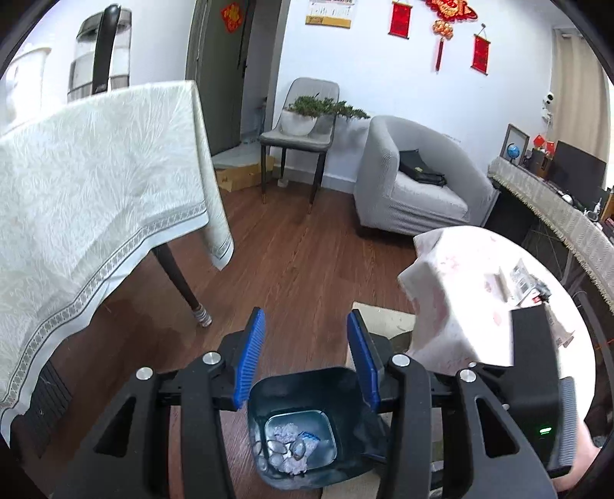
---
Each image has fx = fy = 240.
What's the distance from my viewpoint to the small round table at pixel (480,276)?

0.297 metres, roughly.

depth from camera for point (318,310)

Depth: 0.866 metres.

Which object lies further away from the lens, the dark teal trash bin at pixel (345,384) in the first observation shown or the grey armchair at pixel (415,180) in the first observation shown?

I think the grey armchair.

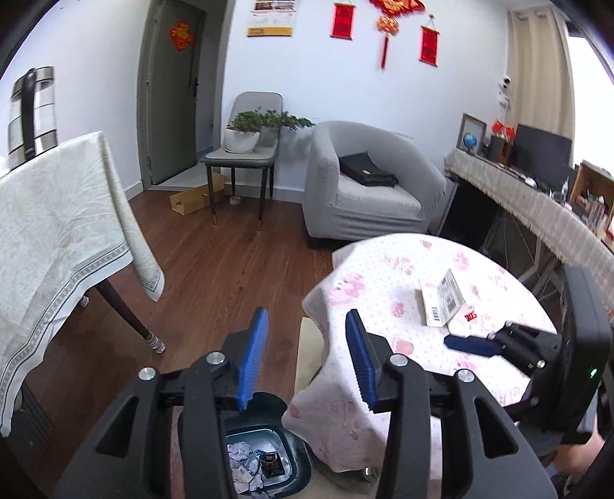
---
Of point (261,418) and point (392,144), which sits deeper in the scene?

Point (392,144) lies farther out.

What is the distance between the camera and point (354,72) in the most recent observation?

1.211 metres, roughly.

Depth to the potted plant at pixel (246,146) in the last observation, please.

Looks like 1.261 metres.

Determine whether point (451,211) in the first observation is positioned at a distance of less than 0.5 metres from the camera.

Nope.

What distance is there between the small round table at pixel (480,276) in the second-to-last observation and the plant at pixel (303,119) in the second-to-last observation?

approx 1.247 metres

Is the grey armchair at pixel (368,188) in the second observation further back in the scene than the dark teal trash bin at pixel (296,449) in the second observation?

Yep.

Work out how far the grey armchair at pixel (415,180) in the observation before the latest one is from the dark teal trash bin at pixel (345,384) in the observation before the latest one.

About 1.106 metres apart.

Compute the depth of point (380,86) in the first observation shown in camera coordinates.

I'd say 1.249 metres.

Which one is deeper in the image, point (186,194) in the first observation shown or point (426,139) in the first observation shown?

It's point (426,139) in the first observation shown.

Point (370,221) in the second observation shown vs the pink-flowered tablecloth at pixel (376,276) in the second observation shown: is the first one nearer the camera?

Nope.

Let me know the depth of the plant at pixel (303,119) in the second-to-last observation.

Looks like 1.201 metres.

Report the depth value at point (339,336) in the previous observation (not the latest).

Close to 0.788 metres.

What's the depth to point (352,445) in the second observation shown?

It's 0.190 metres away.

